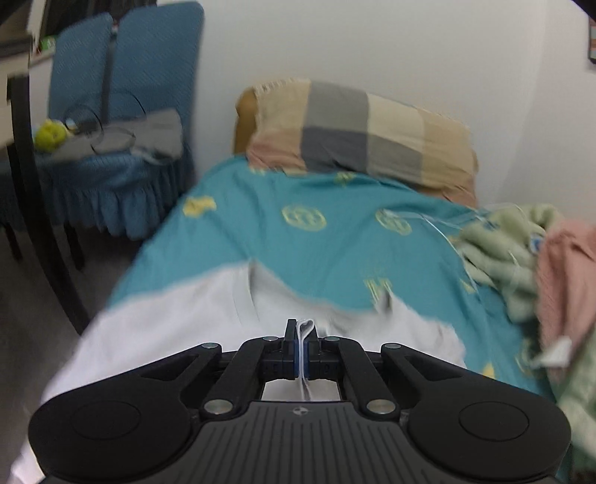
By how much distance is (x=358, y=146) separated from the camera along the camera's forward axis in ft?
2.030

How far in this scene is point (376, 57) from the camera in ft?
2.321

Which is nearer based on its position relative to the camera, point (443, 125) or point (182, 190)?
point (443, 125)

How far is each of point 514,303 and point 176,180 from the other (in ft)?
3.081

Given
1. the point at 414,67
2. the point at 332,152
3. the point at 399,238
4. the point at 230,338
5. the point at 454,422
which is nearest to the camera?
the point at 454,422

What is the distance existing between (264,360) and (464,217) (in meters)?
0.629

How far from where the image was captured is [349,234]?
16.94 inches

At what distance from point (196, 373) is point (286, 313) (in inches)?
7.51

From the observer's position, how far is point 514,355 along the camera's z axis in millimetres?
292

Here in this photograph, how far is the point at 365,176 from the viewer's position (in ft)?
1.937

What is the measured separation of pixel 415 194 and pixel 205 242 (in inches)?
18.81

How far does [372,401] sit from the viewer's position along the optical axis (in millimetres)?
62

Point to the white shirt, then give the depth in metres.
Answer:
(156, 335), 0.216 metres

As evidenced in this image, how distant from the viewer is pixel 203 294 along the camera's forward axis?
0.254 m

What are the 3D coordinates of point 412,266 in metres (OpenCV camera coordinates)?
(0.166, 0.009, 0.391)

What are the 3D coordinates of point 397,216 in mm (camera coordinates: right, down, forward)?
(188, -86, 515)

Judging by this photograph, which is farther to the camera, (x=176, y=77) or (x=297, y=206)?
(x=176, y=77)

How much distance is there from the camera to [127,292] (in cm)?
27.6
